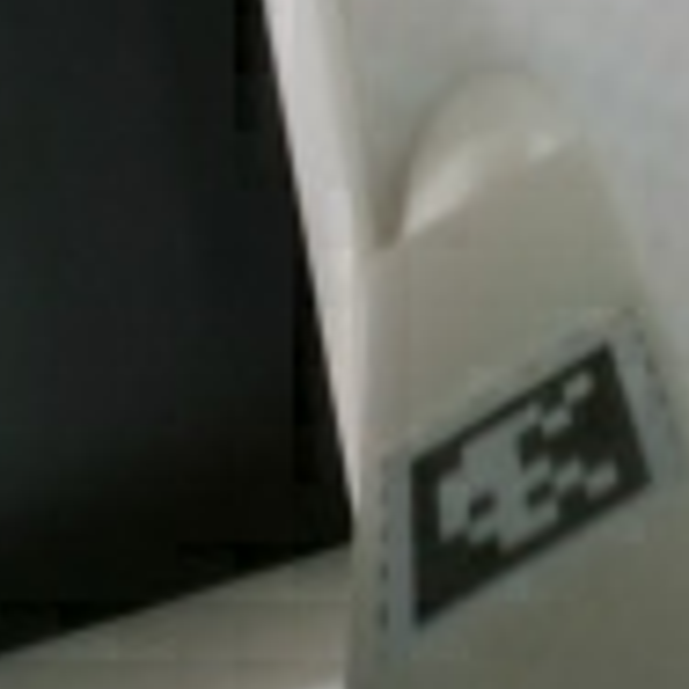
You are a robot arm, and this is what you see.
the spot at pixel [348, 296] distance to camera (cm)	16
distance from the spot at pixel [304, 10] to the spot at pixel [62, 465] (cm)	7
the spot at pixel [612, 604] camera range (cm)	8
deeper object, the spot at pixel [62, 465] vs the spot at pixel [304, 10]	spot at pixel [62, 465]
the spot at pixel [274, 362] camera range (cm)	20
